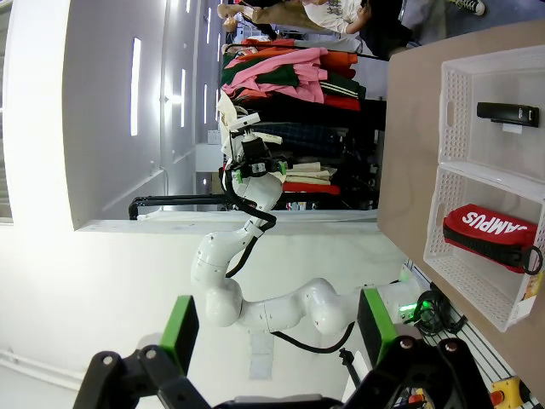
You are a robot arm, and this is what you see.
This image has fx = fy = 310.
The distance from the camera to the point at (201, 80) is 591 centimeters.
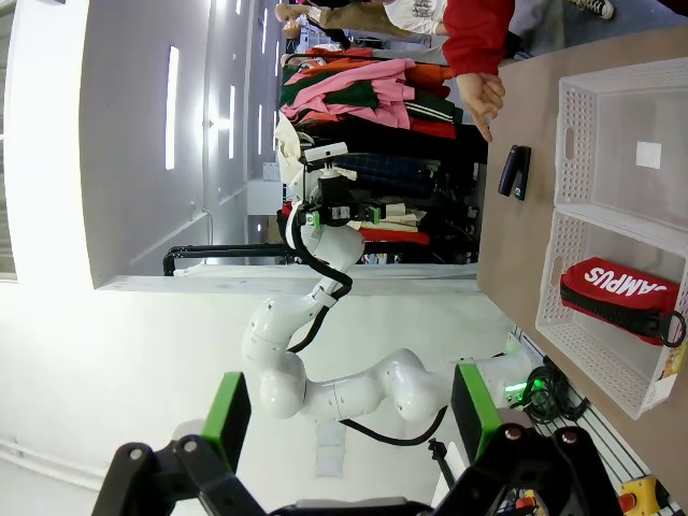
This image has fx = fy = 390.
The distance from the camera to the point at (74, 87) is 157 centimeters.
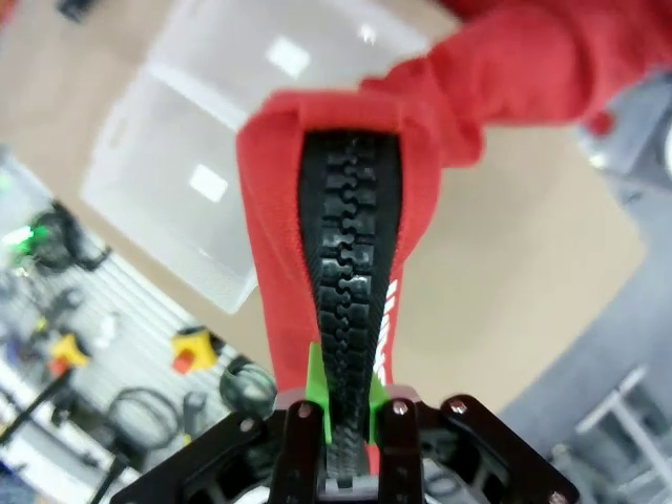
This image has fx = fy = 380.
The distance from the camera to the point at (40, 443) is 78 centimeters.
